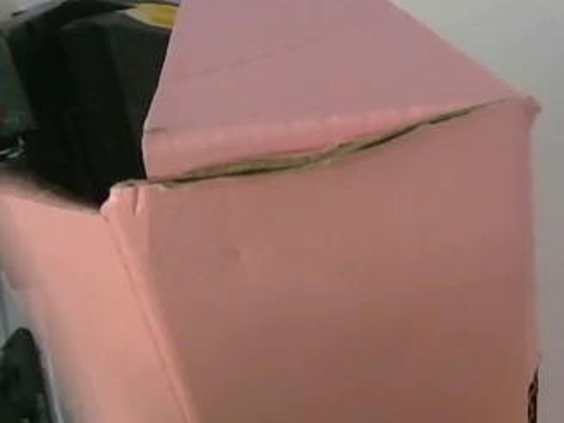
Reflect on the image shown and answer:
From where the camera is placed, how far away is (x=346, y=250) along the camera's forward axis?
0.076 meters

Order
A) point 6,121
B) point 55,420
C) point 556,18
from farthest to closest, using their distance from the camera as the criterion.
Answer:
point 55,420 → point 556,18 → point 6,121

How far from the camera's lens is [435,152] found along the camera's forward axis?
0.073 m

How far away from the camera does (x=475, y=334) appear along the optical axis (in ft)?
0.267

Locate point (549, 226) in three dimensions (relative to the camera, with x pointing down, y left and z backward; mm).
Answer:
(6, -111, -280)

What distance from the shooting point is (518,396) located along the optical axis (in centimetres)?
8.5

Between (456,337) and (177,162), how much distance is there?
0.039 meters

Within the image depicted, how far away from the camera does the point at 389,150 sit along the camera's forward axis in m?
0.072

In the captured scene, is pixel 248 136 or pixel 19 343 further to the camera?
pixel 19 343

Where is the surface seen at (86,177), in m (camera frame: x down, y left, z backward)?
(-0.009, 0.057, -0.196)

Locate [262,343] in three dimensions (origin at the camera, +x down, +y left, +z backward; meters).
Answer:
(0.016, 0.002, -0.079)

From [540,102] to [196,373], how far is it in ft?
0.898

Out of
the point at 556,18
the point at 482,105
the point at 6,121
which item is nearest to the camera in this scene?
the point at 482,105

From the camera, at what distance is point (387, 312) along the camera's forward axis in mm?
79

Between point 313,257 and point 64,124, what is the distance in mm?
141

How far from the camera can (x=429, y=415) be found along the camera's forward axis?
84 millimetres

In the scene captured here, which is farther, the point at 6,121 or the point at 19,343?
the point at 19,343

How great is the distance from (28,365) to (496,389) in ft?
1.615

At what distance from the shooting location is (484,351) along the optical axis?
0.082 metres

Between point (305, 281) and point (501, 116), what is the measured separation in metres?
0.028

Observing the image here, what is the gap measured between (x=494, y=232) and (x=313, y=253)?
0.021 meters

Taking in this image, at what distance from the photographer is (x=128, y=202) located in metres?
0.073

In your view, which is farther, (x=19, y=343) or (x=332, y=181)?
(x=19, y=343)
